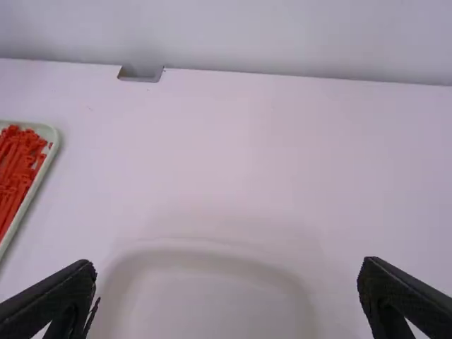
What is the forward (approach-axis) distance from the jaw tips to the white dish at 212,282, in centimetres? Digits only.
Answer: 11.6
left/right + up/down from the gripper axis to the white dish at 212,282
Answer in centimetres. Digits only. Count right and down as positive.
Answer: -1.5, 13.1
